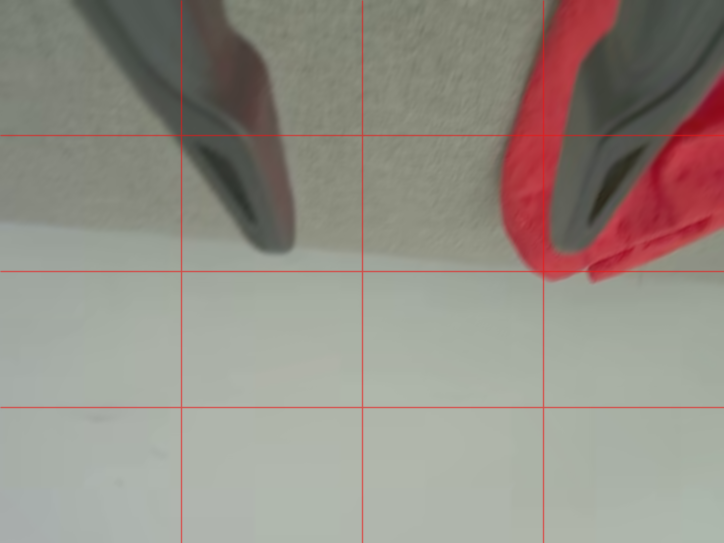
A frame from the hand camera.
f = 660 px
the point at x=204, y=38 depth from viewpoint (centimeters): 8
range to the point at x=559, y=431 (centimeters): 58
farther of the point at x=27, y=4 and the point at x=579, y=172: point at x=27, y=4
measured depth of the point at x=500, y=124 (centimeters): 29
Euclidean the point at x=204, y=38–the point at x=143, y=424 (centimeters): 52
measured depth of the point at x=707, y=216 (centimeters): 29
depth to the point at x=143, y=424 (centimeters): 55
